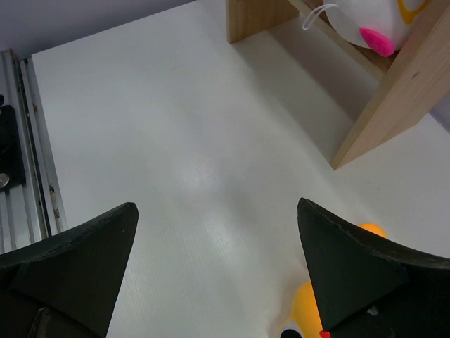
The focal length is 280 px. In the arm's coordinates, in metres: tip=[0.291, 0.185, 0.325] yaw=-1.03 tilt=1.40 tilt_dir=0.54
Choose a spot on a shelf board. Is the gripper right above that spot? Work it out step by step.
Shelf board: at (377, 65)
Going straight down, the gripper lands at: (224, 287)
Gap right in the picture ≈ 0.176 m
Gap up in the picture ≈ 0.199 m
Picture right, in the arm's axes = (cos(yaw), sin(yaw)) = (cos(-1.03), sin(-1.03)) = (0.515, -0.857)
Picture up, in the arm's axes = (-sin(yaw), cos(yaw)) = (0.857, 0.515)
Move = gap right · picture right + gap up · picture up = 0.176 · (0.515, -0.857) + 0.199 · (0.857, 0.515) = (0.261, -0.048) m
Goal = tip + move = (0.291, 0.185) + (0.261, -0.048) = (0.552, 0.137) m
Distance to move = √(0.261² + (-0.048)²) = 0.265 m
Lined up (within 0.02 m)? 0.265 ≥ 0.02, so no
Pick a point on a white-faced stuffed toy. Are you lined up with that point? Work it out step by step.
White-faced stuffed toy: at (378, 24)
Going straight down, the gripper lands at: (224, 287)
Gap right in the picture ≈ 0.158 m
Gap up in the picture ≈ 0.203 m
Picture right, in the arm's axes = (cos(yaw), sin(yaw)) = (cos(-1.03), sin(-1.03)) = (0.515, -0.857)
Picture up, in the arm's axes = (-sin(yaw), cos(yaw)) = (0.857, 0.515)
Move = gap right · picture right + gap up · picture up = 0.158 · (0.515, -0.857) + 0.203 · (0.857, 0.515) = (0.255, -0.031) m
Goal = tip + move = (0.291, 0.185) + (0.255, -0.031) = (0.546, 0.154) m
Distance to move = √(0.255² + (-0.031)²) = 0.257 m
Lined up (within 0.02 m)? 0.257 ≥ 0.02, so no
